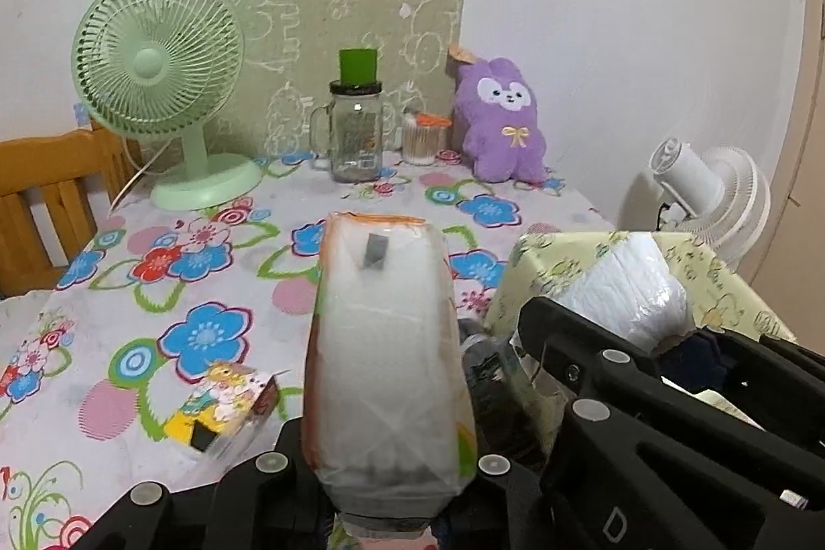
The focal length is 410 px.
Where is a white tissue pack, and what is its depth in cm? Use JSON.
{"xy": [389, 443], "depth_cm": 6.0}
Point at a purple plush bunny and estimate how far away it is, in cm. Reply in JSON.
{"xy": [504, 143], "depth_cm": 56.4}
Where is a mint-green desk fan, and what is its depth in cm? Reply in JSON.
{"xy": [158, 47], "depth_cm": 34.8}
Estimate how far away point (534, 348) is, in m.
0.119
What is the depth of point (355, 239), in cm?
7.7
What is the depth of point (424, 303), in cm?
6.9
